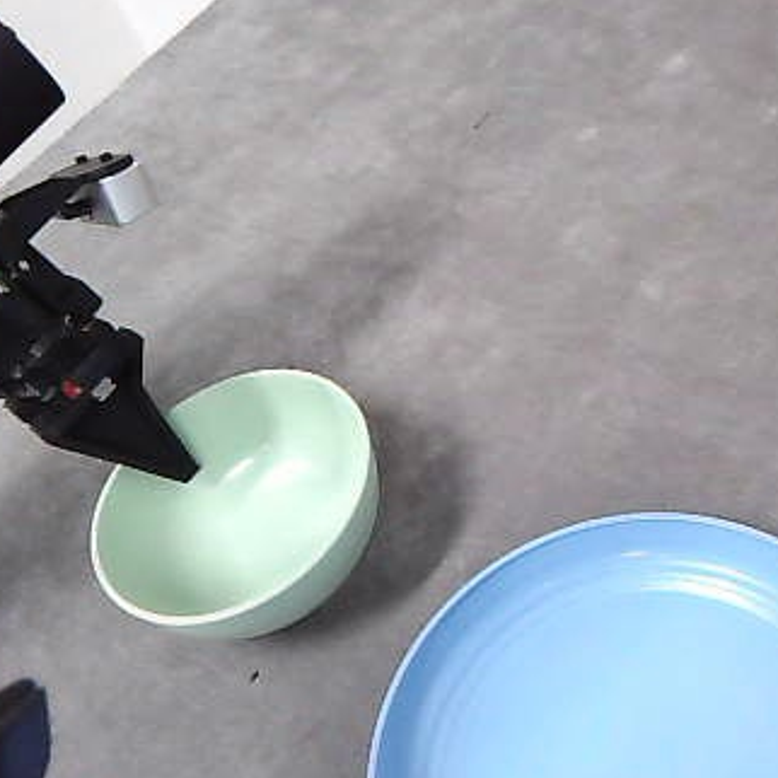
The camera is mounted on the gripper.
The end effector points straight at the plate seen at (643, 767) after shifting 0.070 metres right and 0.176 metres down.
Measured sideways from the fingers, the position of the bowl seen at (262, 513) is 0.088 metres left.
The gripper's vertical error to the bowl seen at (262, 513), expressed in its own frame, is 0.143 metres down.
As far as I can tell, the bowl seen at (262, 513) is 0.519 metres from the camera.
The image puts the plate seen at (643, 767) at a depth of 0.393 metres.
